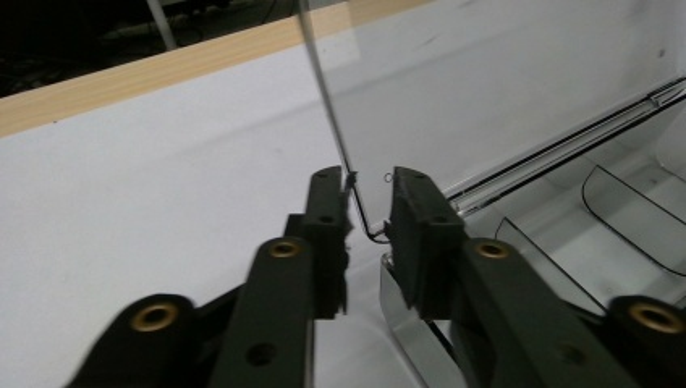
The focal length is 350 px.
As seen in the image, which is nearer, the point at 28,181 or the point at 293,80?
the point at 28,181

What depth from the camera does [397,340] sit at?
5.48 inches

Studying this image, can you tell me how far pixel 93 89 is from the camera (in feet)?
0.974

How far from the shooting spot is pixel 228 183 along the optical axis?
19.6 centimetres

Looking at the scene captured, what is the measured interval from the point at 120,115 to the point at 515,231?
0.845 ft

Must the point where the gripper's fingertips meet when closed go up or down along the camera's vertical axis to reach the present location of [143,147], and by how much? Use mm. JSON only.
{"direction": "up", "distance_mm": 35}

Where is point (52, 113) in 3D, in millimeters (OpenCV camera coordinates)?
(-230, -63, 276)

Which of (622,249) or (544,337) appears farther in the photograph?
(622,249)

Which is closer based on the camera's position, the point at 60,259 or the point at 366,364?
the point at 366,364

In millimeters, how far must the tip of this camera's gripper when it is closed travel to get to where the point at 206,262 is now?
95

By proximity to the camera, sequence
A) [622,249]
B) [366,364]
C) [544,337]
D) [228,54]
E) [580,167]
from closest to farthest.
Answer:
1. [544,337]
2. [366,364]
3. [622,249]
4. [580,167]
5. [228,54]

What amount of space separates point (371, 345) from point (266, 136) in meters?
0.139

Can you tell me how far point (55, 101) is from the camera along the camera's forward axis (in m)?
0.288

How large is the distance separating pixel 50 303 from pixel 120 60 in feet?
5.464

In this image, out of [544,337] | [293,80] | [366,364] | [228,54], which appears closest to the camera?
[544,337]

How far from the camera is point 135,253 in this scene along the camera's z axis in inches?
6.68

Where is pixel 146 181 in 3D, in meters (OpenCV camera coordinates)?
(-0.112, -0.007, 0.200)

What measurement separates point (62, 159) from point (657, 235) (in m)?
0.328

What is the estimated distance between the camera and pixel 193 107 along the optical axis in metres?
0.243

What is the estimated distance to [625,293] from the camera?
14.7 centimetres

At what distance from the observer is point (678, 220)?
0.555 feet

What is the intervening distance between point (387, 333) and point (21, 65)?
71.54 inches

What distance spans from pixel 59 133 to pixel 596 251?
320mm

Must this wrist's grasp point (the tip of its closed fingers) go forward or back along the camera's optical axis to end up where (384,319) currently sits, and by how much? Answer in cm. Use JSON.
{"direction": "forward", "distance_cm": 3.3}

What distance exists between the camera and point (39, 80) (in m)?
1.375

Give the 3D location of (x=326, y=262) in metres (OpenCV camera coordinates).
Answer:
(-0.004, 0.016, 0.080)

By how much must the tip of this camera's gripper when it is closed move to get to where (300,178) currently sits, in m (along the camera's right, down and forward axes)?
(-0.034, -0.015, 0.085)
